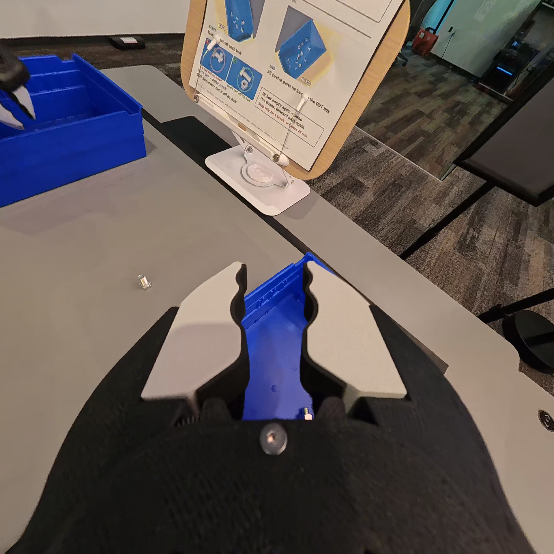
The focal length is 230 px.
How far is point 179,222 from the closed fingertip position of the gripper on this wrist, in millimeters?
363

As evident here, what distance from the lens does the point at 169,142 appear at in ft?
1.809

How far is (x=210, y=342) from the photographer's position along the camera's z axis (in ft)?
0.256

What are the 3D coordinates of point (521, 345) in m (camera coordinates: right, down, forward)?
(1.434, 0.402, 1.363)

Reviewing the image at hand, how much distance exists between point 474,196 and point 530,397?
0.527 metres

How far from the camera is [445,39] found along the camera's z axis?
14.883 ft

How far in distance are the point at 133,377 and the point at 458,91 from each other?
620.0cm

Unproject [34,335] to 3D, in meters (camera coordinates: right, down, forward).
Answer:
(-0.314, 0.076, 0.301)

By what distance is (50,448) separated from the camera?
253 mm

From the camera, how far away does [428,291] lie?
0.502 m

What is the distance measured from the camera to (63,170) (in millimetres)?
404

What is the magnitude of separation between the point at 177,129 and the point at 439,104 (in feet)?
14.891

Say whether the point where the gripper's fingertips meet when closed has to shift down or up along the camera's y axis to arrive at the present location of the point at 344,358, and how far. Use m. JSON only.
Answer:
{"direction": "down", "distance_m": 0.032}

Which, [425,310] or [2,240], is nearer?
[2,240]

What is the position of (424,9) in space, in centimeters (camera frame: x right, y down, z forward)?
(243.8, -442.8, 385.4)

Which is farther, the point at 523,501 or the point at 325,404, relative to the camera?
the point at 523,501

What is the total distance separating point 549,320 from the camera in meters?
1.592

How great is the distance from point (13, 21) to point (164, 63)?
1.040 m

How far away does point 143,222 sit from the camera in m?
0.425

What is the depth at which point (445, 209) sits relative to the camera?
201.9 centimetres

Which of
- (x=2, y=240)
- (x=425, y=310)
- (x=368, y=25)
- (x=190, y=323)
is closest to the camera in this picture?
(x=190, y=323)

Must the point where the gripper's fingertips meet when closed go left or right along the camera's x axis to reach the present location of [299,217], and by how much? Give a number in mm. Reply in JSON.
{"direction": "right", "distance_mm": 51}

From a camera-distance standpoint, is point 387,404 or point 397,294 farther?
point 397,294

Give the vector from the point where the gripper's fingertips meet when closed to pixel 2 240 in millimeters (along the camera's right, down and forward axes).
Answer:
(-414, -49, 207)

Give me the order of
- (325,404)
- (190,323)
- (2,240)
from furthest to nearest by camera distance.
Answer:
(2,240) > (190,323) > (325,404)

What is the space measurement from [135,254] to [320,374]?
16.22 inches

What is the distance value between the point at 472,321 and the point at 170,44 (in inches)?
142.08
